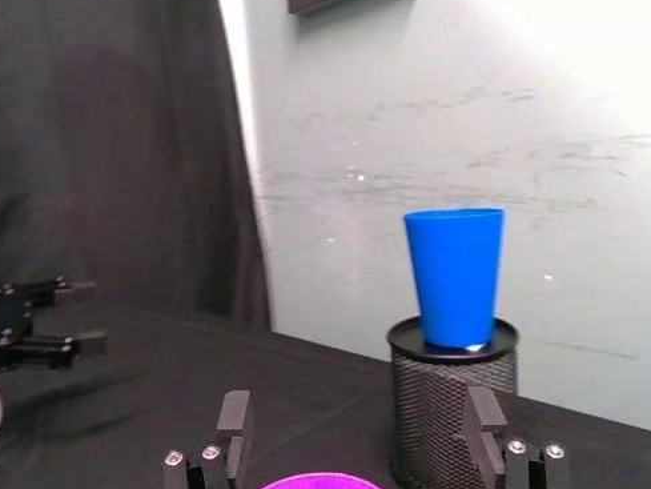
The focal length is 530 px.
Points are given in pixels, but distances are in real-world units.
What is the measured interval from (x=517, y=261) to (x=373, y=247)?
26.0cm

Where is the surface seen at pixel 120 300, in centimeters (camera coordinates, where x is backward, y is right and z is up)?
(-91.6, -36.0, -9.8)

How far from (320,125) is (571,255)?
19.19 inches

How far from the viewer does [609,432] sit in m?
0.393

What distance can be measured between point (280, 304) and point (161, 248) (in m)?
0.287

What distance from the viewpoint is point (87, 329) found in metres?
0.754

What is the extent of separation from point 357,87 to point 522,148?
1.012 feet

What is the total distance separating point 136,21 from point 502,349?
874 millimetres

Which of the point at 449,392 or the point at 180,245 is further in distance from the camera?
the point at 180,245

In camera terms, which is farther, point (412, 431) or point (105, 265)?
point (105, 265)

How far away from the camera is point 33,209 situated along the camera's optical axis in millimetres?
834

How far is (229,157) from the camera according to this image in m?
1.059

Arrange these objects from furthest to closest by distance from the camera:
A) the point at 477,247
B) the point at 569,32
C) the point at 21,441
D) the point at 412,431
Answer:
the point at 569,32 > the point at 21,441 > the point at 412,431 > the point at 477,247

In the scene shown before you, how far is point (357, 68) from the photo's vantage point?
868 mm

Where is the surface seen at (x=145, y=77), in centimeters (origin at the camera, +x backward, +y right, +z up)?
(-92.9, -32.2, 29.9)

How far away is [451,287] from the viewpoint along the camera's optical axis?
0.316 metres

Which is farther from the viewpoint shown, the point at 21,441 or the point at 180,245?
the point at 180,245

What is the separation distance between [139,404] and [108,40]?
2.177 ft

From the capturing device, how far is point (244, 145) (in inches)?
42.66

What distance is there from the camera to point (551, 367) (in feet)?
2.356

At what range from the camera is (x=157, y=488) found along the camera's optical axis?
361 millimetres

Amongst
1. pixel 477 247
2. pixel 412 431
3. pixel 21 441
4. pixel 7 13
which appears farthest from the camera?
pixel 7 13

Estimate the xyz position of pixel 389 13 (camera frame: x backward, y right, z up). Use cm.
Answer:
(-80.4, 9.9, 35.7)
